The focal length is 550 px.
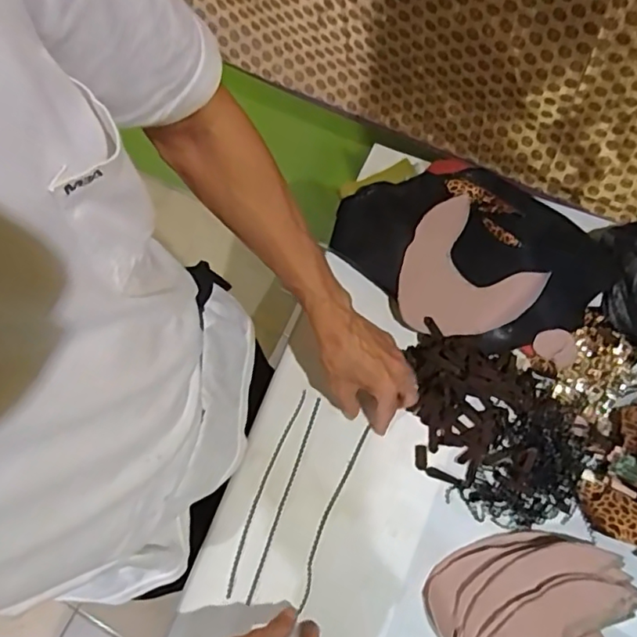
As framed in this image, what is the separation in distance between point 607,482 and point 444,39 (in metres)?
0.56

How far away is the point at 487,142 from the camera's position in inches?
31.81

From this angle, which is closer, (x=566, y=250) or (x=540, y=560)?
(x=540, y=560)

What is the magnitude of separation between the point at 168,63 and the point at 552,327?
522 mm

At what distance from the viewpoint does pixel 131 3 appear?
0.922ft

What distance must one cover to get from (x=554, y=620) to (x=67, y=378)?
0.55 meters

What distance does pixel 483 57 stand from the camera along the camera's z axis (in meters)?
0.68

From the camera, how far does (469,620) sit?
1.887 feet

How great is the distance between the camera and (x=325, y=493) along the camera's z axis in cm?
63.4

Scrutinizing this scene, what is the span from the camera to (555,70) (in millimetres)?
649

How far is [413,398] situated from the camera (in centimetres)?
62.0

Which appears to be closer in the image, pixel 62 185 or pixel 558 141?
pixel 62 185

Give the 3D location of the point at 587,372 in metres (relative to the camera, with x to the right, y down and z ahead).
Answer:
(0.310, 0.063, 0.639)

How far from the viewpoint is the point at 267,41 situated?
2.784ft

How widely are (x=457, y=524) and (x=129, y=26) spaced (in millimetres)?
567

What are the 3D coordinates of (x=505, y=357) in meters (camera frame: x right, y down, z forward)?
(0.223, 0.046, 0.660)

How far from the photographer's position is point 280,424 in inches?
26.07

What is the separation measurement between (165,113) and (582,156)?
0.61 m

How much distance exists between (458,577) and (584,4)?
61.4 cm

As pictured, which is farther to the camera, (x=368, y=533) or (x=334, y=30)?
(x=334, y=30)

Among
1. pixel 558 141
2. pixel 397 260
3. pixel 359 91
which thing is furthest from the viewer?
pixel 359 91

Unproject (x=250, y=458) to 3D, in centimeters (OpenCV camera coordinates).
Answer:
(-8.0, 16.5, 65.4)

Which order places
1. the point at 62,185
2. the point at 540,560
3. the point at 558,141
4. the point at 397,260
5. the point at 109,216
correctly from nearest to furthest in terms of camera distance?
the point at 62,185
the point at 109,216
the point at 540,560
the point at 397,260
the point at 558,141
